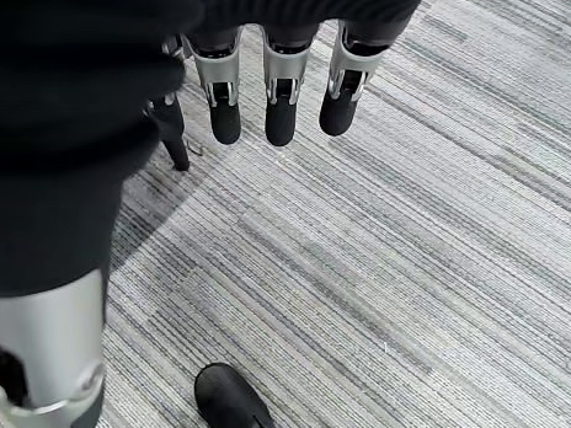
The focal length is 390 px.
What is the distance between the camera and the spot at (x=265, y=385)?
(A) 501 mm (B) 1067 mm
=> A
What is the distance between the camera and the spot at (x=518, y=78)?
(A) 1122 mm (B) 722 mm
=> B
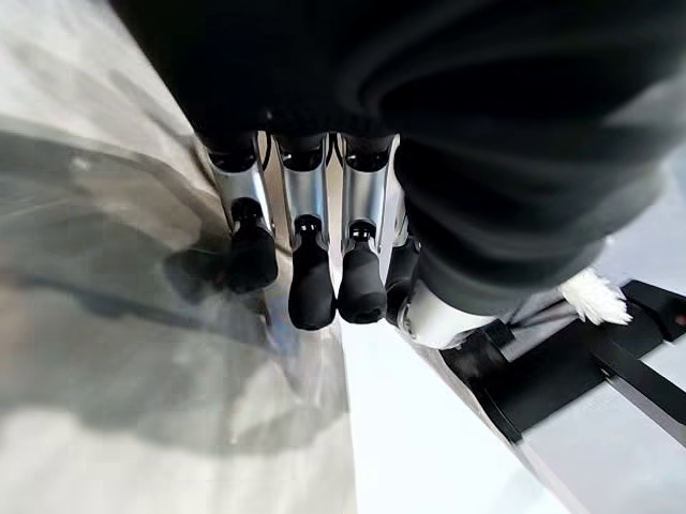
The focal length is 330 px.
What is the distance between the camera and the spot at (x=441, y=305)?
(A) 96 mm (B) 50 mm
=> A
What is the distance between the camera and the spot at (x=49, y=129)?
(A) 187 mm (B) 79 mm (C) 122 mm
=> B
